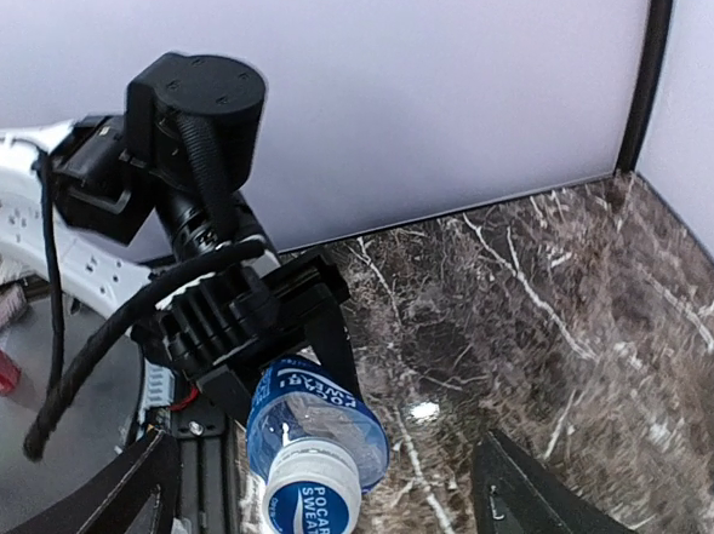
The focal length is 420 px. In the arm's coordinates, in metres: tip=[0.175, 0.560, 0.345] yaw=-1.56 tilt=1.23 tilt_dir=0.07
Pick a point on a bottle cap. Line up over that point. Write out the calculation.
Bottle cap: pixel (314, 488)
Going straight down, the gripper lands at: (340, 475)
Offset right in the picture ~ -0.007 m
Offset up in the picture ~ -0.005 m
Picture right, in the arm's axes = (cos(yaw), sin(yaw)) = (cos(-1.56), sin(-1.56)) = (0.011, -1.000)
Picture up, in the arm's axes = (-sin(yaw), cos(yaw)) = (1.000, 0.011)
Move = offset right * picture right + offset up * picture up = -0.007 * (0.011, -1.000) + (-0.005) * (1.000, 0.011) = (-0.005, 0.007) m
Goal = tip + move = (0.175, 0.560) + (-0.005, 0.007) = (0.170, 0.567) m
Length of the move = sqrt((-0.005)**2 + 0.007**2) = 0.009 m
Lined up to begin with (within 0.02 m)? 0.009 < 0.02, so yes
